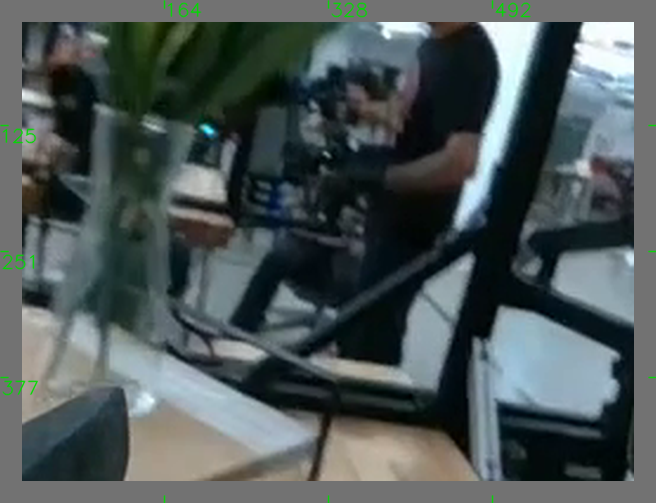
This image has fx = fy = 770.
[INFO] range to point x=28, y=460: 7.9 cm
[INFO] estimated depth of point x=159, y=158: 36.0 cm
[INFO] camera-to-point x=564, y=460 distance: 87.6 cm
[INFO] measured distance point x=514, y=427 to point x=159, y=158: 63.2 cm
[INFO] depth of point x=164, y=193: 37.1 cm
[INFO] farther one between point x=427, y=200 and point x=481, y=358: point x=427, y=200
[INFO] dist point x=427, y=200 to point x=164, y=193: 161.1 cm
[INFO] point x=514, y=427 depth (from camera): 86.4 cm
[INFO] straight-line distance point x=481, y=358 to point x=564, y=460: 18.1 cm
